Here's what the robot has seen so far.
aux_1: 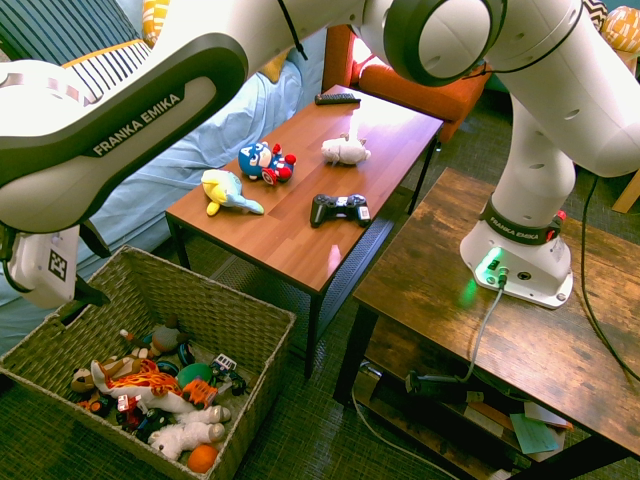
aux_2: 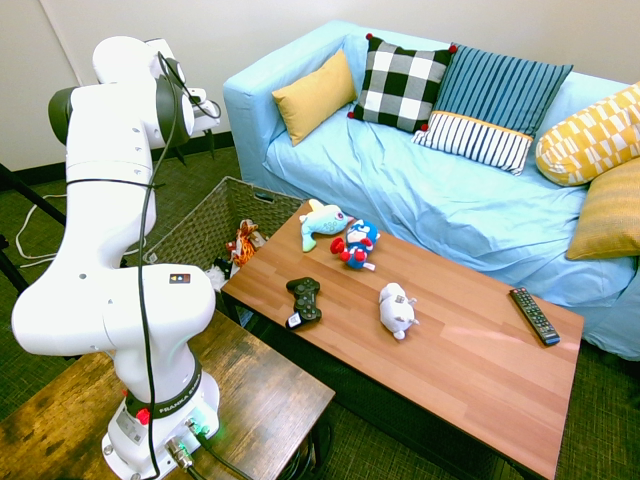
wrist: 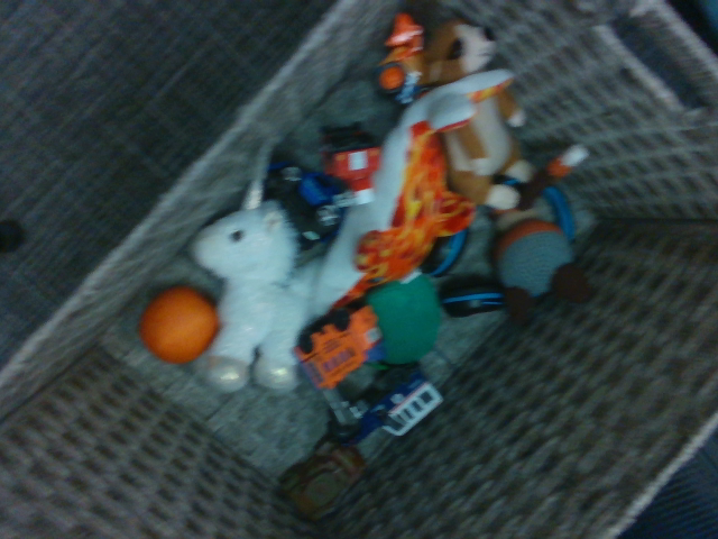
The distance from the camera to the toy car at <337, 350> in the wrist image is 62.2 centimetres.
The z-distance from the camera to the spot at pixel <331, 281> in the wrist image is 61.9 centimetres.
